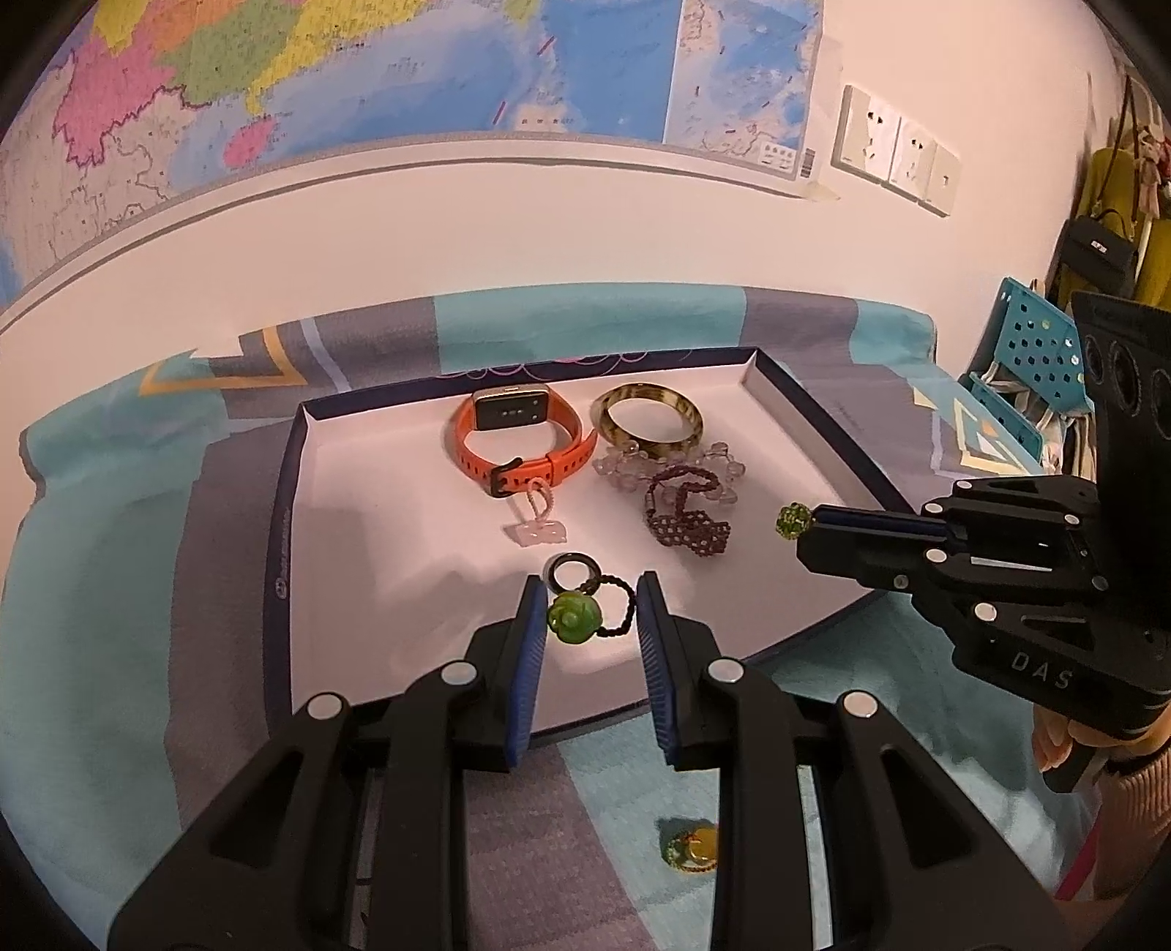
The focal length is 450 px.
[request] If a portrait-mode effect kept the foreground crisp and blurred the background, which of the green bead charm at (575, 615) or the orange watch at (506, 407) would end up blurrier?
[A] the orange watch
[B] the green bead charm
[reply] [A] the orange watch
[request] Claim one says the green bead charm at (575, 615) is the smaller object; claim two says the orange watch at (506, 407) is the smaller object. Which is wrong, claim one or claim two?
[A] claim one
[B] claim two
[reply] [B] claim two
